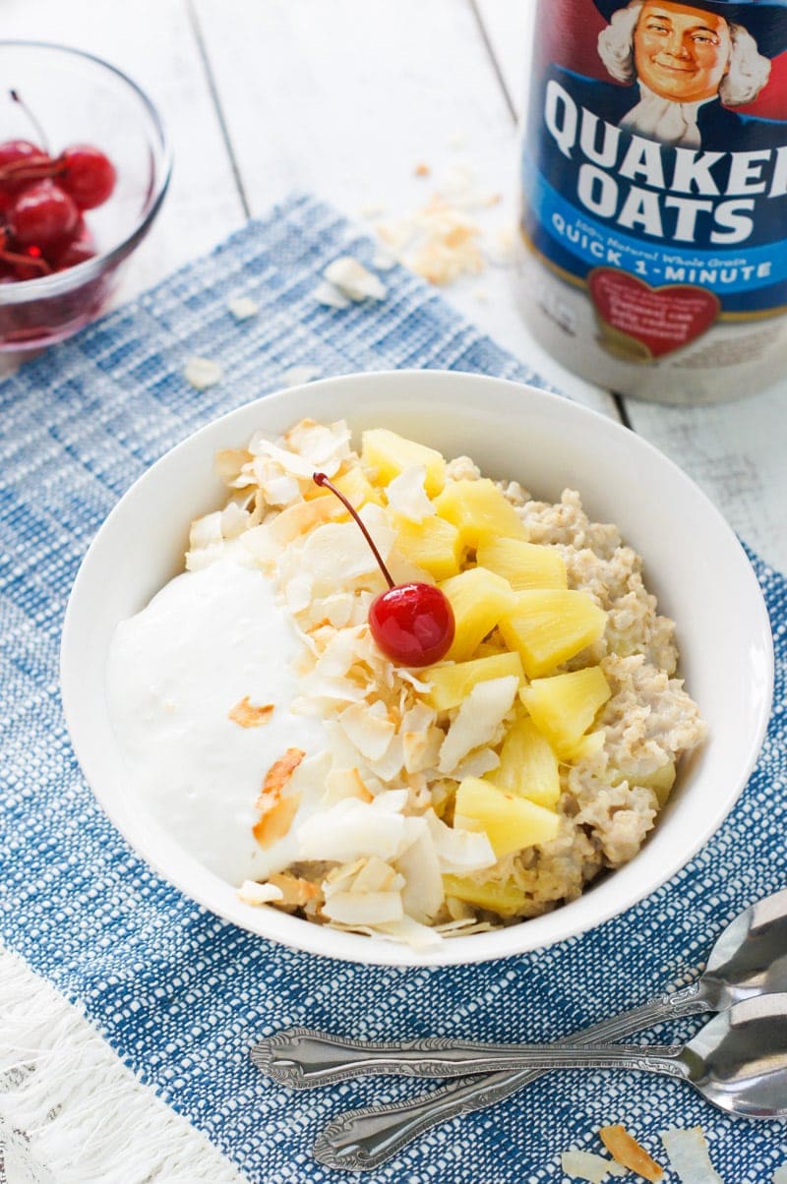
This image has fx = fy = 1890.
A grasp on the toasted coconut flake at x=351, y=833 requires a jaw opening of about 1.3 cm.
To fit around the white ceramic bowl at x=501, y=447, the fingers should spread 16.6 cm.
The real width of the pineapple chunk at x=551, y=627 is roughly 2.3 cm.
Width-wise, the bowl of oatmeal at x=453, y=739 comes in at 15.9 cm.
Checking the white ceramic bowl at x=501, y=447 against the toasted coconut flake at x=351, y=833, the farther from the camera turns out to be the white ceramic bowl.
